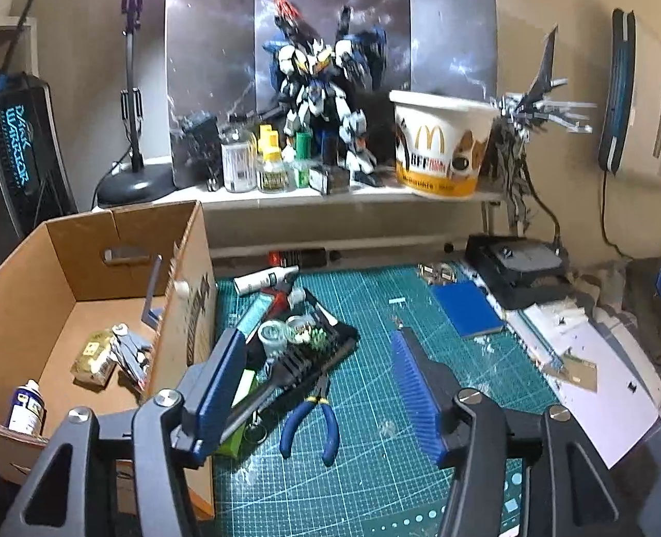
> Give me the direct distance from pixel (x=67, y=143) to the cardboard box at (x=62, y=270). (in cm) No need to be exact. Number only.
29
> Give me the direct distance from the tabletop at (x=372, y=502) to pixel (x=159, y=486). (in cm) No need to be exact. Number only.
26
> Give me the direct distance from pixel (x=524, y=434) to pixel (x=263, y=233). (in cm) No need to be exact. Number only.
52
> Give me the direct distance from pixel (x=83, y=273) to pixel (x=342, y=476). (in cm) No need to be exact. Number only.
46
> Tell me whether the cardboard box at (x=62, y=270) is closer to the camera than pixel (x=342, y=476).
Nope.
